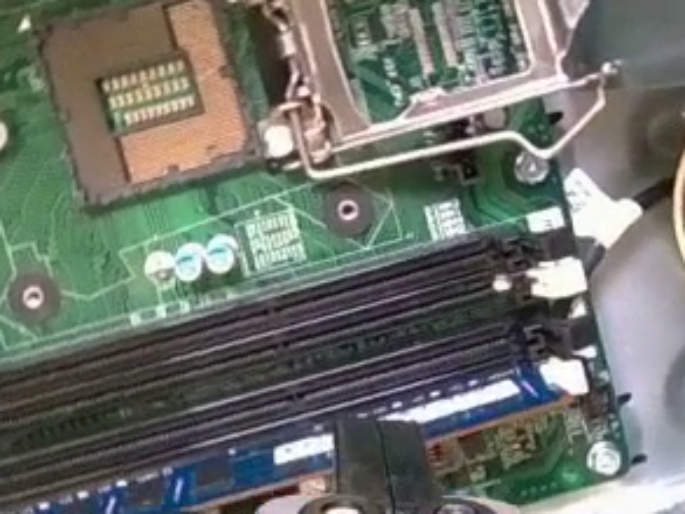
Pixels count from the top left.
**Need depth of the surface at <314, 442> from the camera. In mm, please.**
201 millimeters.

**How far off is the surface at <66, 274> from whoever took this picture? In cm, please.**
Estimated at 21.0 centimeters.

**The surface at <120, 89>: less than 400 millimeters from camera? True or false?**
True.

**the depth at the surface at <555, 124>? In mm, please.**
The camera is 222 millimeters from the surface at <555, 124>.

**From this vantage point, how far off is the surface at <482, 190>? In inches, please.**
Around 8.4 inches.

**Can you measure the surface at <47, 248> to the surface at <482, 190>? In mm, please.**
Roughly 100 millimeters in a straight line.

